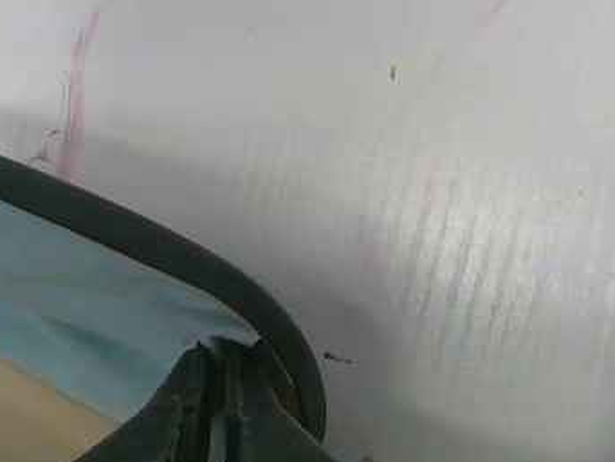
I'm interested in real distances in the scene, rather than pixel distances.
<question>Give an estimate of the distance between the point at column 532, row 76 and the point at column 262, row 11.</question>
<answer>6.9 cm</answer>
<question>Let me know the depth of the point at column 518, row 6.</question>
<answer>15.8 cm</answer>
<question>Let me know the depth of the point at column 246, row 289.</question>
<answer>13.1 cm</answer>
